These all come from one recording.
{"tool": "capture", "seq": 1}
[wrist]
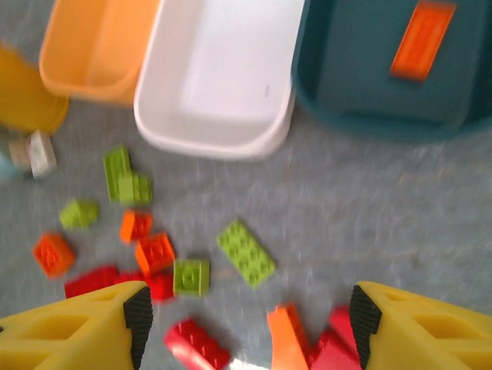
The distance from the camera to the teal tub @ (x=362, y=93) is 294 millimeters.
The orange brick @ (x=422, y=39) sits 267 millimeters from the camera.
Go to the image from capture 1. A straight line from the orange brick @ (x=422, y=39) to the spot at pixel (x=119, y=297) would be 312 millimeters long.
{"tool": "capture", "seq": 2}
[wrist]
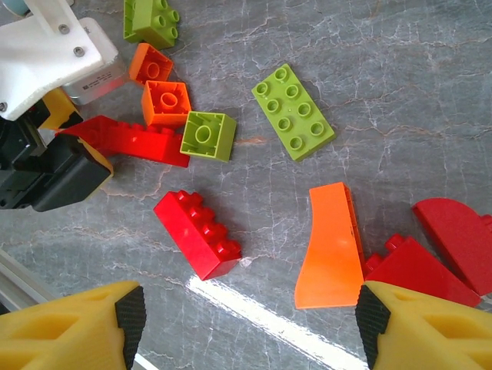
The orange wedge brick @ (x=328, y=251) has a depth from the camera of 160 millimeters.
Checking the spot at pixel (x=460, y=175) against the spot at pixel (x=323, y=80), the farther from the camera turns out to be the spot at pixel (x=323, y=80).
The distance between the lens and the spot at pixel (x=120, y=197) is 272 millimeters.
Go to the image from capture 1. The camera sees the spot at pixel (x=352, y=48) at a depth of 304 millimeters.
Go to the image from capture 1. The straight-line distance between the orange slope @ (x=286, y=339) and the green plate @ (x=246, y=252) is 86 millimeters.
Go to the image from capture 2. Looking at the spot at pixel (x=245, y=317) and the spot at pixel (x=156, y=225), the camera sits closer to the spot at pixel (x=245, y=317).
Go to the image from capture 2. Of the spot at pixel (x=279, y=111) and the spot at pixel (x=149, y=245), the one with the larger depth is the spot at pixel (x=149, y=245).
